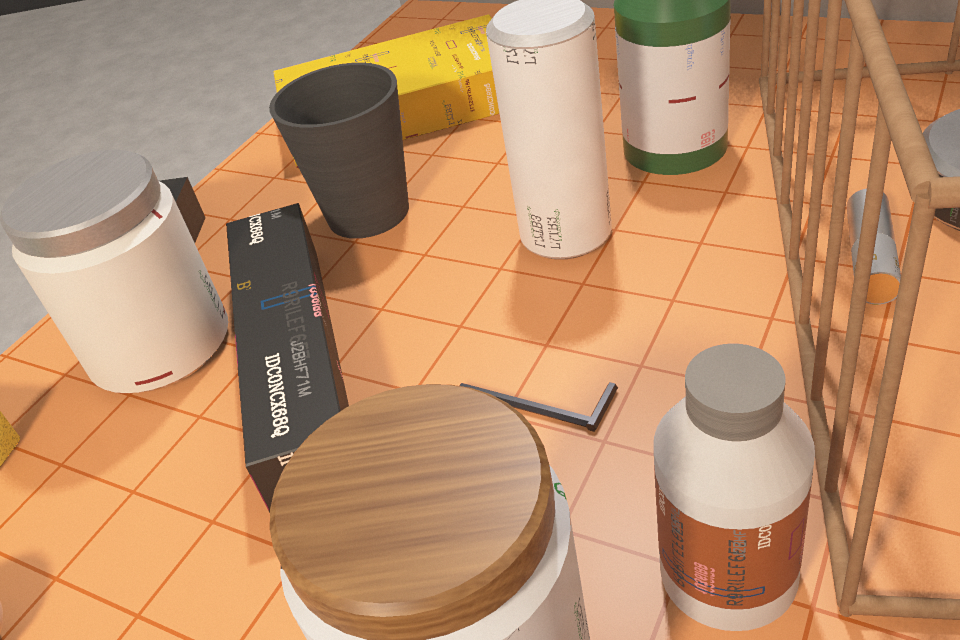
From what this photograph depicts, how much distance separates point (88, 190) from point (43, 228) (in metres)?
0.031

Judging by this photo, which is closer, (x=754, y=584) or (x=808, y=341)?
(x=754, y=584)

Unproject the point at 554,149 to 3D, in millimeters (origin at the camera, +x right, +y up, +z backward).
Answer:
(38, 86, -458)

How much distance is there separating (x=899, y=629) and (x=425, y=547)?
0.686ft

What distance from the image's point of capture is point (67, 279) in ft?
1.394

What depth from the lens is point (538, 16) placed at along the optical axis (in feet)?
1.432

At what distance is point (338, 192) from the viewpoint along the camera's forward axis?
1.739 ft

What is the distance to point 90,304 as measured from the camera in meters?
0.435

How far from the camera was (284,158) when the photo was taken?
648 millimetres

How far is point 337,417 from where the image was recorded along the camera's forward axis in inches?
9.36

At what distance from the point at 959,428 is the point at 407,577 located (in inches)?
11.23

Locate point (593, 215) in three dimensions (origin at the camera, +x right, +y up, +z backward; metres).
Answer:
(0.062, 0.057, -0.491)

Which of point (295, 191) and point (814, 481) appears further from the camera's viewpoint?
point (295, 191)

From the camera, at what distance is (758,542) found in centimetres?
29.4

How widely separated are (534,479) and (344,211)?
35.8 cm

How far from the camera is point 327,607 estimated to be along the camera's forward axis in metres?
0.199

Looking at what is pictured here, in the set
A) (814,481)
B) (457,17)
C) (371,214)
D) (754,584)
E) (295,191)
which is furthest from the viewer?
(457,17)
